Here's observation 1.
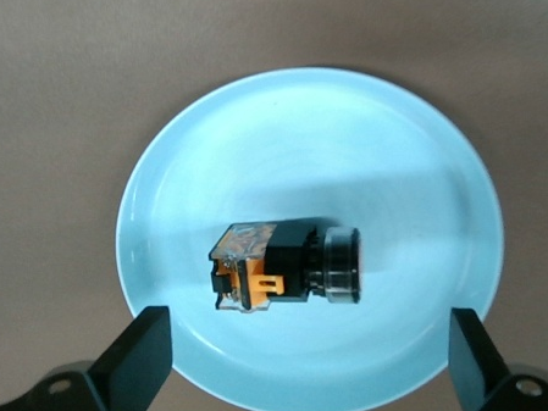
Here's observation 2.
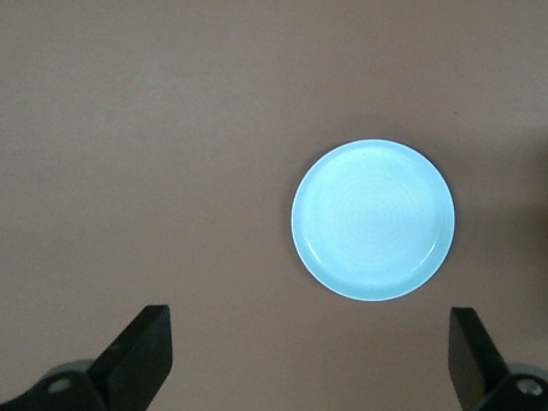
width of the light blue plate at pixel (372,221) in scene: 18.7 centimeters
